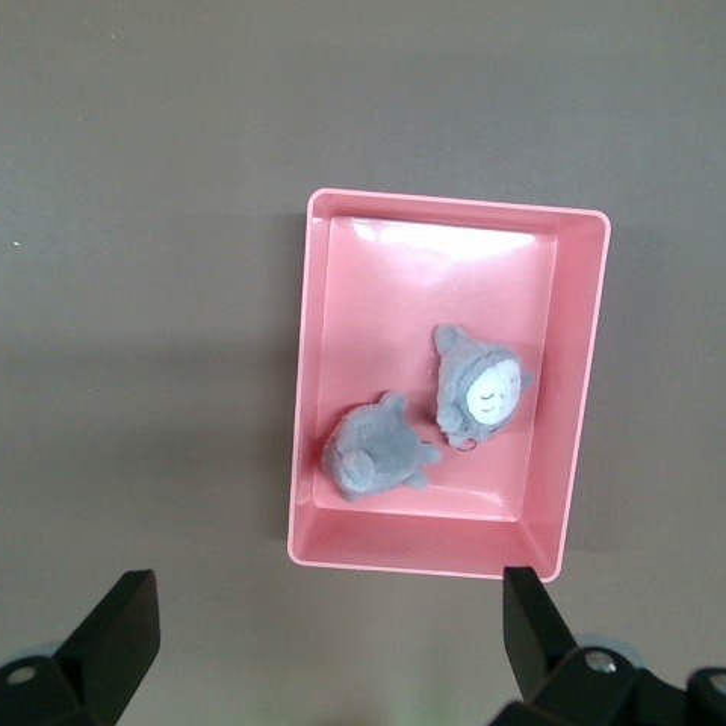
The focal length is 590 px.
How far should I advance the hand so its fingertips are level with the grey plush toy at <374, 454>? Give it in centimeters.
approximately 35.7 cm
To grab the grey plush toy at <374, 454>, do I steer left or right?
right
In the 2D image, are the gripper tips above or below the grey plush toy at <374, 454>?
below
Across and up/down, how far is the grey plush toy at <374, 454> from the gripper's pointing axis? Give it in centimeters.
right: 1.8 cm; down: 6.2 cm
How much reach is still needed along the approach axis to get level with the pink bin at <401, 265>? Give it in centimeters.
approximately 41.3 cm
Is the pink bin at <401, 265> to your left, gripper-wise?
no
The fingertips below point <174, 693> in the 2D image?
no
